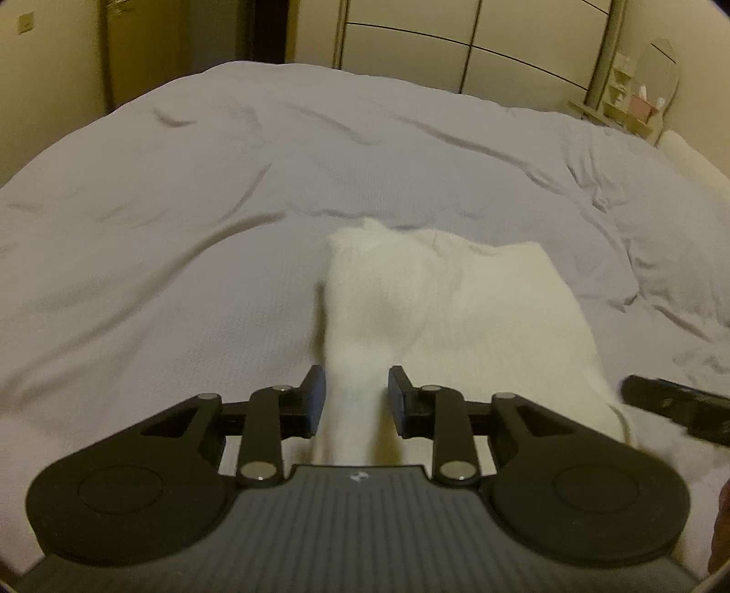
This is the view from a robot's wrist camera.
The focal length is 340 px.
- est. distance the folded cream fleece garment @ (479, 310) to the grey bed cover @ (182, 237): 28.7 cm
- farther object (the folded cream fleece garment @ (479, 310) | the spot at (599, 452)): the folded cream fleece garment @ (479, 310)
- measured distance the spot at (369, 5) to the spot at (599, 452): 197.7 cm
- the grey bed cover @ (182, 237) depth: 31.1 cm
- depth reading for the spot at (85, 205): 32.0 cm
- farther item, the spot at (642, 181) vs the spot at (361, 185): the spot at (642, 181)
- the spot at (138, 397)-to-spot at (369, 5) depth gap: 108.8 cm
